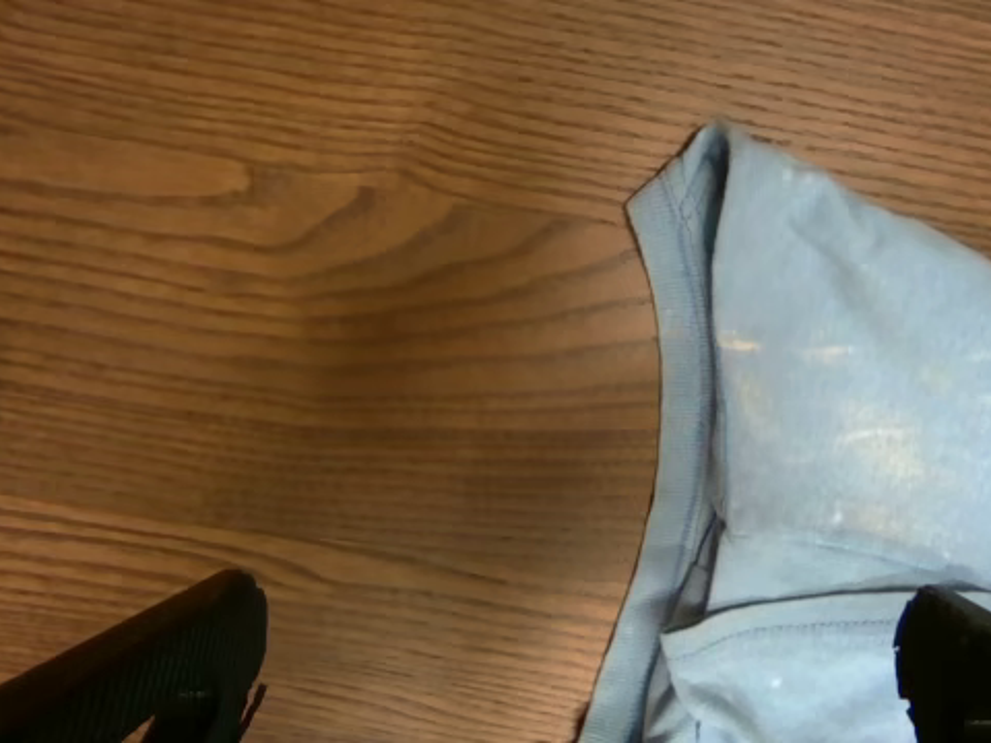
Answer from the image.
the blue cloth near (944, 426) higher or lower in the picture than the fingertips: Higher
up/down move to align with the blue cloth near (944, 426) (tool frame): Down by 0.039 m
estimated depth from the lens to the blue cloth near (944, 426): 0.217 m
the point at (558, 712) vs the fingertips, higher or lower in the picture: Lower
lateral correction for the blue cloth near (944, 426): Right by 0.117 m
